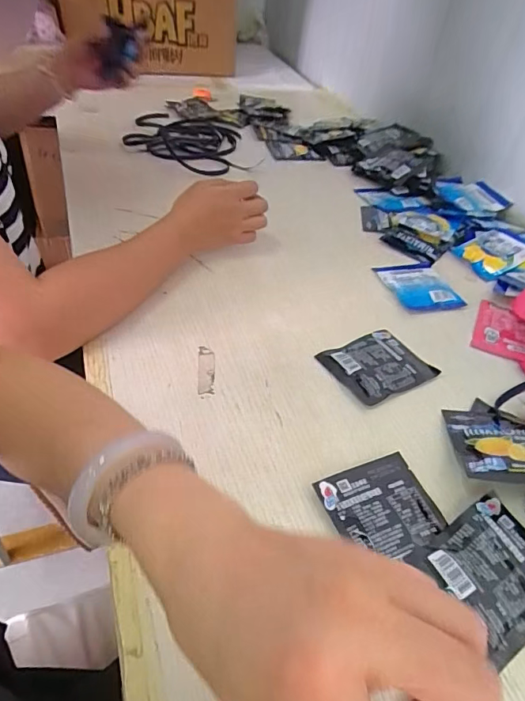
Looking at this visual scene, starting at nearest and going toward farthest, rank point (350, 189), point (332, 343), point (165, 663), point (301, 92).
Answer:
point (165, 663) → point (332, 343) → point (350, 189) → point (301, 92)

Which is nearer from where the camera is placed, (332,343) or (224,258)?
(332,343)

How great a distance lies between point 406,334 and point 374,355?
2.60 inches

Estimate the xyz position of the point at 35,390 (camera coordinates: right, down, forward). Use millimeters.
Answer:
(-139, 25, 278)

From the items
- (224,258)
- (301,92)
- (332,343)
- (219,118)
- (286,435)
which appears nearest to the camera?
(286,435)

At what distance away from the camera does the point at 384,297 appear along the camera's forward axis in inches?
23.37

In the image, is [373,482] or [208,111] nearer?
[373,482]

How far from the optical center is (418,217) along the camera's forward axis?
709mm

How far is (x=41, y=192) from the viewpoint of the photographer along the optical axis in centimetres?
136.2

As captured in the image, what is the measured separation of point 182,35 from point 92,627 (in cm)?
139.5

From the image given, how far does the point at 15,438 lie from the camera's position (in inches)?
10.37

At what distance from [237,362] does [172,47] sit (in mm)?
1121

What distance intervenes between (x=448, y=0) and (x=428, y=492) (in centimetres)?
95.5

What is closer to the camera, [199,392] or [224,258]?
[199,392]

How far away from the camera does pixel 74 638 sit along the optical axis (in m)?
0.434

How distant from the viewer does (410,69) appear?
3.694 ft

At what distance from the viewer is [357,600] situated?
0.496 ft

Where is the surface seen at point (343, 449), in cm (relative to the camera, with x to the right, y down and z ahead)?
(7.4, 9.0, 40.6)

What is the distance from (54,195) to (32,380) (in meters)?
1.250

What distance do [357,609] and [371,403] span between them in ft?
1.028

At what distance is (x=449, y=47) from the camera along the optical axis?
101.6 centimetres

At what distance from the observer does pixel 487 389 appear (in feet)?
1.561

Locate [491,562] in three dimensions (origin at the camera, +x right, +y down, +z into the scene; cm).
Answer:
(17.0, 15.7, 32.6)
